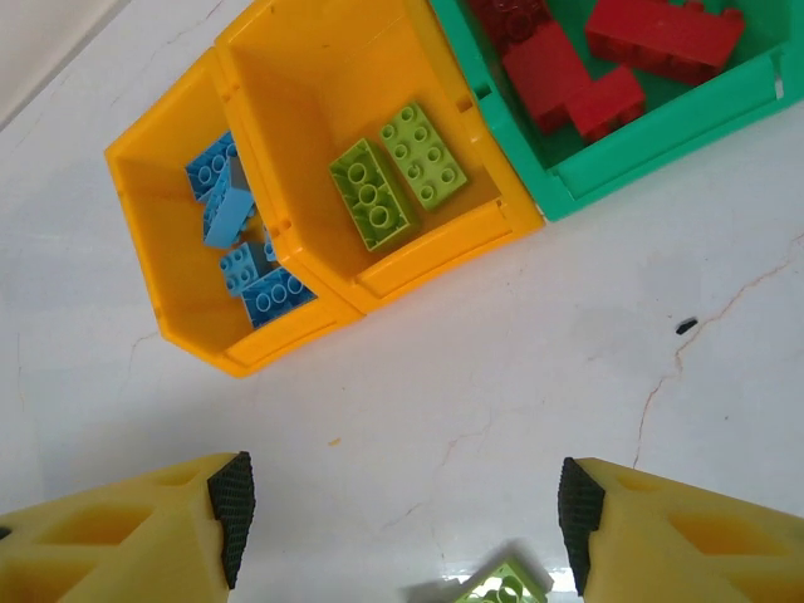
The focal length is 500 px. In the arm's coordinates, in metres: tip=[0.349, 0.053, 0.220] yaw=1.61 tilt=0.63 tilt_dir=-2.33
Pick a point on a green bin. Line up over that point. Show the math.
Green bin: at (628, 152)
Spot straight below the gripper: (572, 353)
Gap right in the image ≈ 0.030 m
Gap up in the image ≈ 0.098 m
Image right, in the arm's axes = (cos(yaw), sin(yaw)) = (cos(1.61), sin(1.61)) = (-0.039, 0.999)
Image up, in the arm's axes = (-sin(yaw), cos(yaw)) = (-0.999, -0.039)
Move = gap right × image right + gap up × image up = 0.030 × (-0.039, 0.999) + 0.098 × (-0.999, -0.039) = (-0.099, 0.026) m
Goal = tip + move = (0.349, 0.053) + (-0.099, 0.026) = (0.250, 0.079) m
Distance to move = √((-0.099)² + 0.026²) = 0.102 m
Lined up before moving (within 0.02 m)? 0.102 ≥ 0.02, so no
